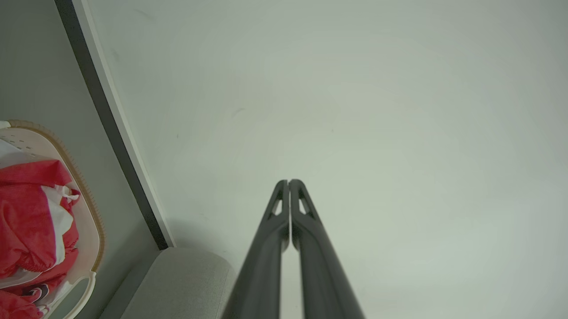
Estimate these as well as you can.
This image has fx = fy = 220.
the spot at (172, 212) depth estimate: 749 mm
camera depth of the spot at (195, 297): 562 mm
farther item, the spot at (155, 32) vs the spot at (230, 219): the spot at (230, 219)
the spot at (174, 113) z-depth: 562 mm
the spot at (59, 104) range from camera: 459 mm
